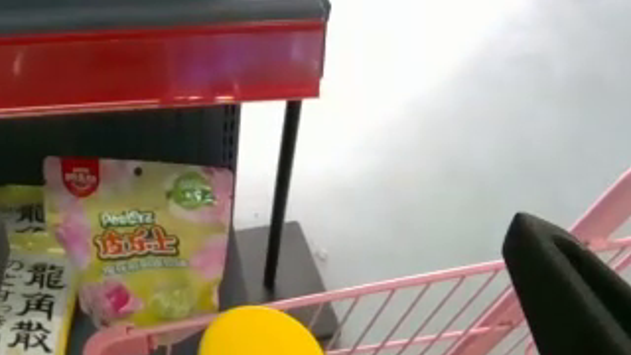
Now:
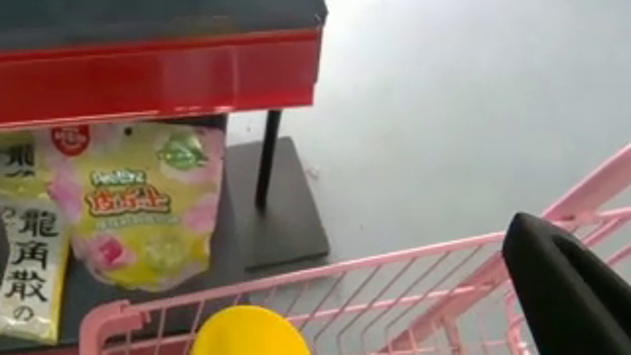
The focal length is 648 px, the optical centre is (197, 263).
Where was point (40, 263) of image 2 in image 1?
[45, 314]
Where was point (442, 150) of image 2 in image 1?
[449, 234]
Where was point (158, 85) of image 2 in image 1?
[164, 74]
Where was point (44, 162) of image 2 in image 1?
[53, 207]
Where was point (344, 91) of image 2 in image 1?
[348, 180]
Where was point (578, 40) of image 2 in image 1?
[575, 131]
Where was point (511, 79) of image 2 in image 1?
[512, 167]
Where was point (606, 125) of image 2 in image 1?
hidden
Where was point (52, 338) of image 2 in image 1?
out of view
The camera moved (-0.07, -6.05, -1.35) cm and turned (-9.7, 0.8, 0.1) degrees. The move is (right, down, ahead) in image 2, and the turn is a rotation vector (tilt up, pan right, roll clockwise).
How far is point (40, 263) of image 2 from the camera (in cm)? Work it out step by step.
Match in image 1: (45, 314)
Lens distortion: small
With the camera's turn undone = (45, 314) rotated by (9.7, -0.8, -0.1) degrees = (35, 204)
Disparity in y = 204 - 263 = -59 px
Pixels from centre = 204 - 263 = -59 px
Depth = (focal length × move down - pixels from centre × move ahead) / disparity = (648 × (-6.05) - (-59) × (-1.35)) / (-59) = (-3920.4 - 79.65) / (-59) = -4000.05 / (-59) = 67.8 cm
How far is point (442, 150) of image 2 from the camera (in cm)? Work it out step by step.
Match in image 1: (449, 234)
Lens distortion: small
With the camera's turn undone = (449, 234) rotated by (9.7, -0.8, -0.1) degrees = (444, 122)
Disparity in y = 122 - 150 = -28 px
Pixels from centre = 122 - 263 = -141 px
Depth = (focal length × move down - pixels from centre × move ahead) / disparity = (648 × (-6.05) - (-141) × (-1.35)) / (-28) = (-3920.4 - 190.35) / (-28) = -4110.75 / (-28) = 146.8 cm
